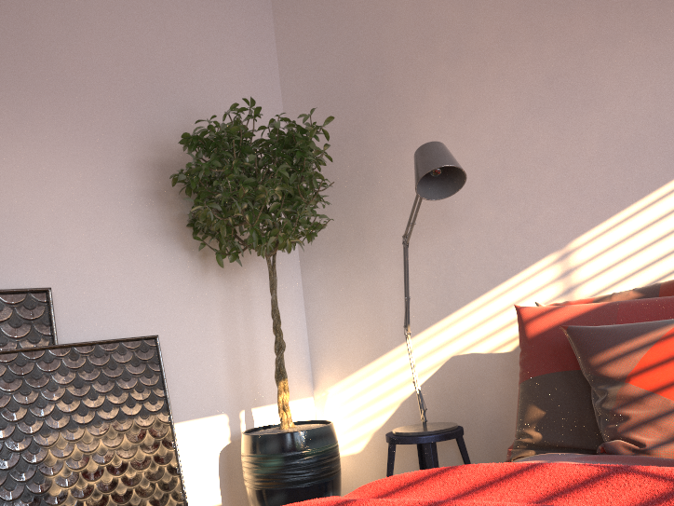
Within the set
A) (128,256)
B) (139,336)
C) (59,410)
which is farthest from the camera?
(128,256)

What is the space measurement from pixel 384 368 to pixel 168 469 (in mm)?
1193

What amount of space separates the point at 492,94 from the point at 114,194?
1698 mm

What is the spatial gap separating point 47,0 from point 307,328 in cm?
200

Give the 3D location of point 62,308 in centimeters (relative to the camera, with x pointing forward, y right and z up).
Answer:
(334, -112, -23)

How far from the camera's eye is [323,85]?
4269 millimetres

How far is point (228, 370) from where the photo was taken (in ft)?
12.9

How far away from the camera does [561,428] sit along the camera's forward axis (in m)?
2.53

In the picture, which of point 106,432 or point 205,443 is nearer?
point 106,432

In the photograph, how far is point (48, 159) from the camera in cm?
340

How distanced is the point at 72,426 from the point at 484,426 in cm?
175

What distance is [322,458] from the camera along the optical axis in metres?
3.50

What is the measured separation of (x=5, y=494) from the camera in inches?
111

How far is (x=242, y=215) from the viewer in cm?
348

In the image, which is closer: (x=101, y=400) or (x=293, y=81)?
(x=101, y=400)

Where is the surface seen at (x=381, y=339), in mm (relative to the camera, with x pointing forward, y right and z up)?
(4023, 216, -424)

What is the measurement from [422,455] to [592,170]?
1429 millimetres

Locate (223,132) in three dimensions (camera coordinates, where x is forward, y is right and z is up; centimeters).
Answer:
(348, -48, 50)

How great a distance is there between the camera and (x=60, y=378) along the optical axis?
3095 mm

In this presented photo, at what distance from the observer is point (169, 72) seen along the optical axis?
12.9ft

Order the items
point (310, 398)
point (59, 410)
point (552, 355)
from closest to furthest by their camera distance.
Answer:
1. point (552, 355)
2. point (59, 410)
3. point (310, 398)

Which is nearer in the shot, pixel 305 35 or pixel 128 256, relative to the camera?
pixel 128 256

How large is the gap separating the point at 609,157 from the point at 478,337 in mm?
949
